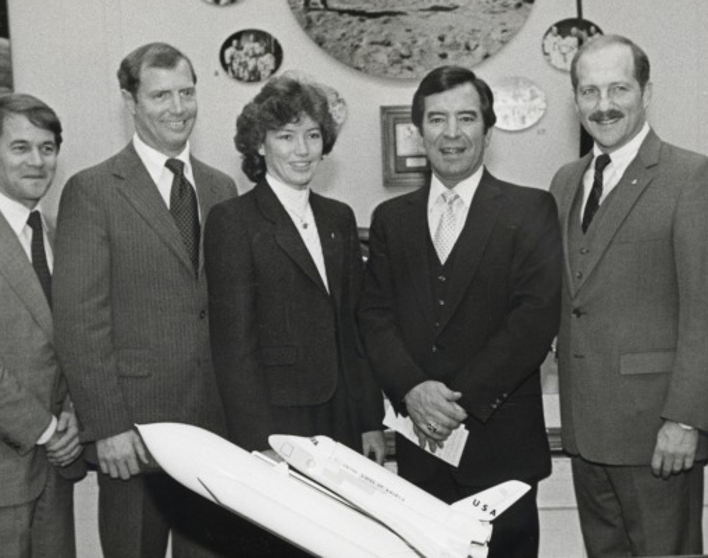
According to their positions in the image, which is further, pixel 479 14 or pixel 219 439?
pixel 479 14

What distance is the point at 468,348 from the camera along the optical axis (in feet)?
10.1

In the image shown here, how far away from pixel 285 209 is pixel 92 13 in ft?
2.49

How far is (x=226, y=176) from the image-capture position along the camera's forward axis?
124 inches

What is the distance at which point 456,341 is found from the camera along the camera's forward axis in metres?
3.08

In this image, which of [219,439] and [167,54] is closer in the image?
[219,439]

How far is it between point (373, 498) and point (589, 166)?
1178 mm

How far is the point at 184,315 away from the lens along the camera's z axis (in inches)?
123

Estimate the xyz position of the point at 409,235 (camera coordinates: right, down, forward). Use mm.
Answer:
(158, -122, 3113)

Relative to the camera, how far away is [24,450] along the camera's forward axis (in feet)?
10.3

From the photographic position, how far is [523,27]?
10.0 feet

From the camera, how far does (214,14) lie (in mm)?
3111

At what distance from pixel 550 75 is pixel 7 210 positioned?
1.57 meters

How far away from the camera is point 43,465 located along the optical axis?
3.16 meters

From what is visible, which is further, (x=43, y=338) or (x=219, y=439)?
(x=43, y=338)

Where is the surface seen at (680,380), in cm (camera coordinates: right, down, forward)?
(91, 28, 300)

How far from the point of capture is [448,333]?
309 centimetres

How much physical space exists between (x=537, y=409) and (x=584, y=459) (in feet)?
0.65

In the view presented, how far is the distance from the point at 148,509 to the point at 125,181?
94cm

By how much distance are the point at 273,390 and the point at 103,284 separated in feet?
1.85

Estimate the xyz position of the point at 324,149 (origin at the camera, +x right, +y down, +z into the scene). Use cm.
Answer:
(-8, -36, 312)
